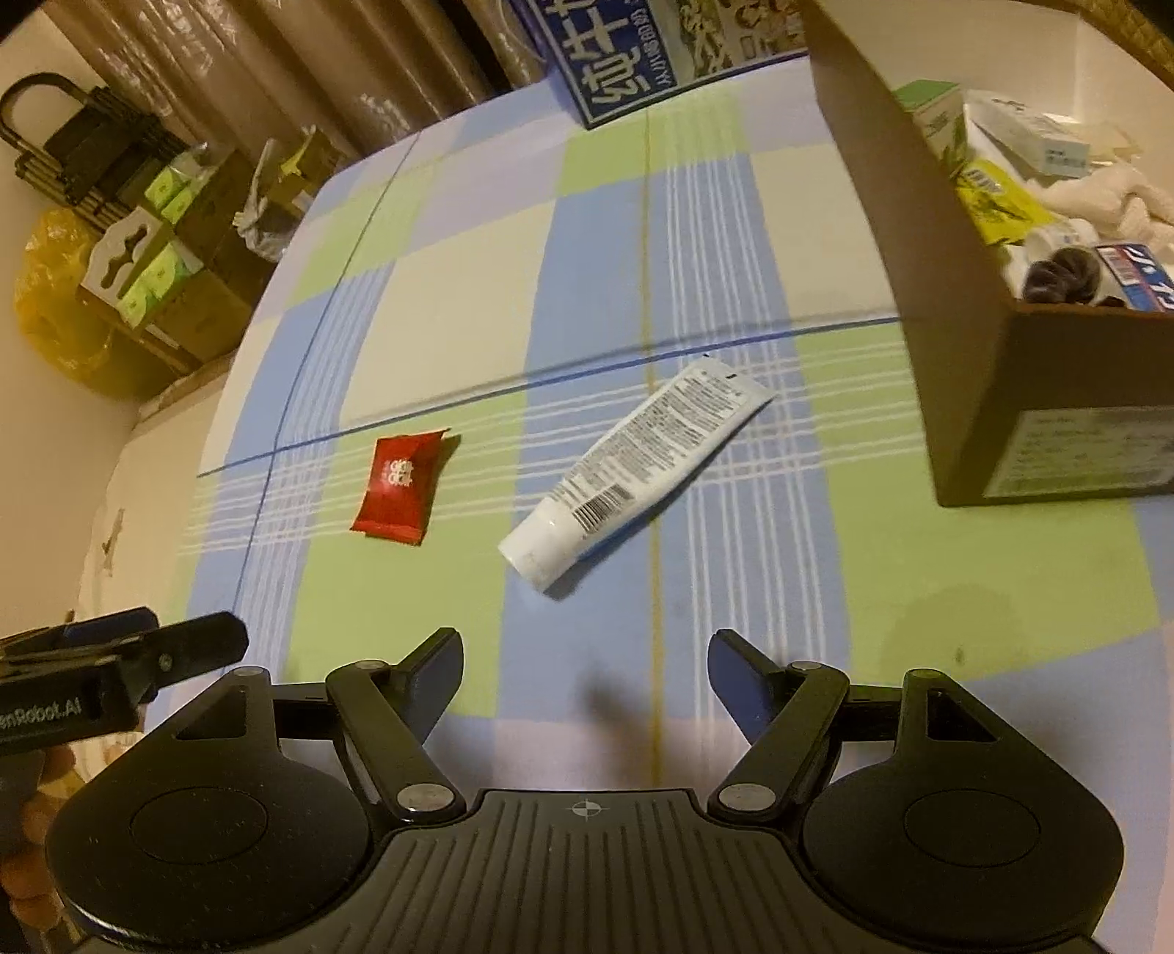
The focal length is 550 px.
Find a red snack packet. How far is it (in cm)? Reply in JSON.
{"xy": [397, 501], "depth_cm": 28.2}
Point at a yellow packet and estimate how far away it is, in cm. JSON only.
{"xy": [1000, 207], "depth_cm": 21.2}
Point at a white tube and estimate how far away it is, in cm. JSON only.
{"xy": [666, 439], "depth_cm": 24.5}
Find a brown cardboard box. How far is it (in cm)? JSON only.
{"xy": [1041, 402], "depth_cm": 11.7}
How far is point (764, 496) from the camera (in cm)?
22.4
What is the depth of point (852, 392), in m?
0.228
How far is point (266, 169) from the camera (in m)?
0.887
